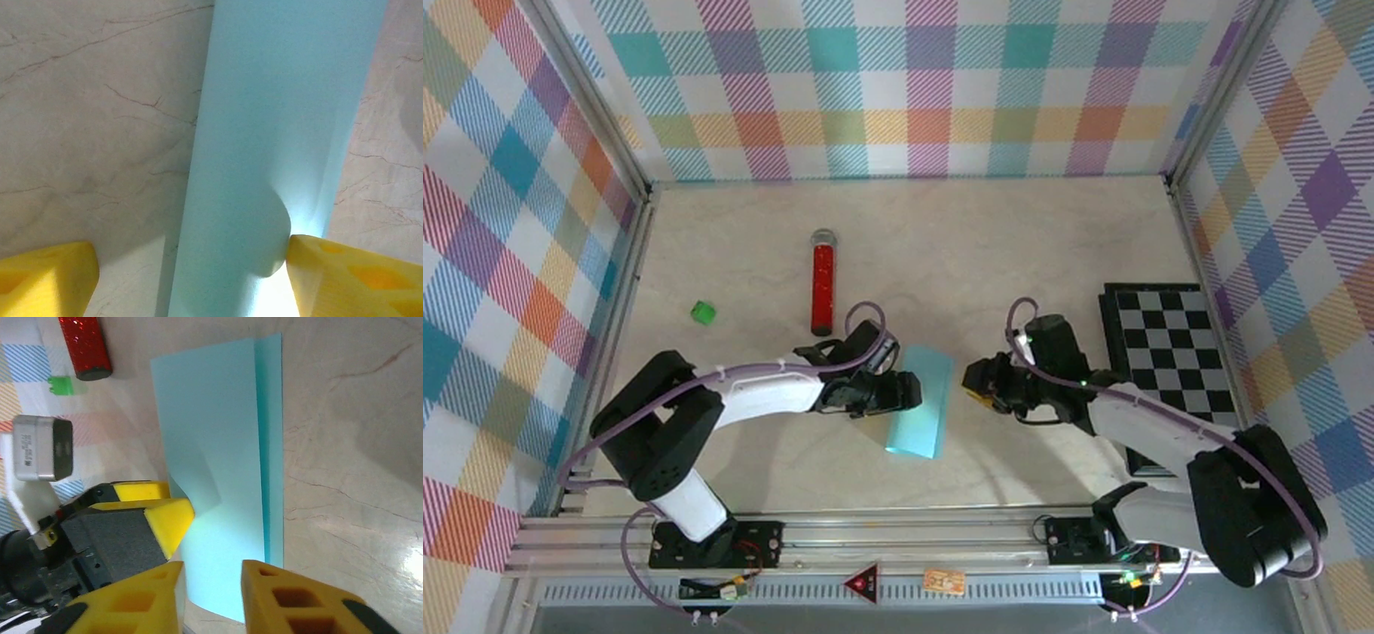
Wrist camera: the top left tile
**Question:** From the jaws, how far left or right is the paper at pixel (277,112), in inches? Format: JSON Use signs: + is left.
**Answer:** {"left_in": -1.0}

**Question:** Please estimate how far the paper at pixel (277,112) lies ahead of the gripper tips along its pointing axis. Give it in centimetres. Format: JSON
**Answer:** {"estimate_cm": 1.1}

